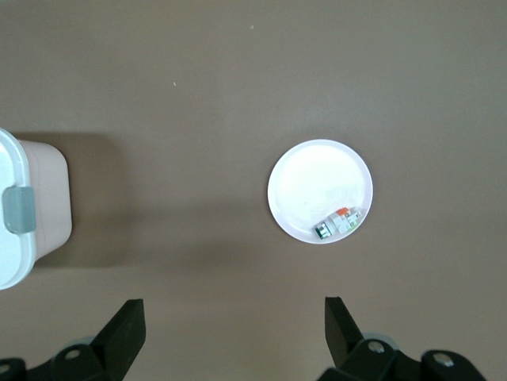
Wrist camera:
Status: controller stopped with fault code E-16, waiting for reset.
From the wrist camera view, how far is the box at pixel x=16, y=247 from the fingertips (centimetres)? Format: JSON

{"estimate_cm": 41.8}

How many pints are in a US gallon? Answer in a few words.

8 pints

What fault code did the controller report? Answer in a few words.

E-16

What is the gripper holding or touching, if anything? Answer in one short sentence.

The gripper isn't holding or touching anything.

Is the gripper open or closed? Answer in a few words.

It is open.

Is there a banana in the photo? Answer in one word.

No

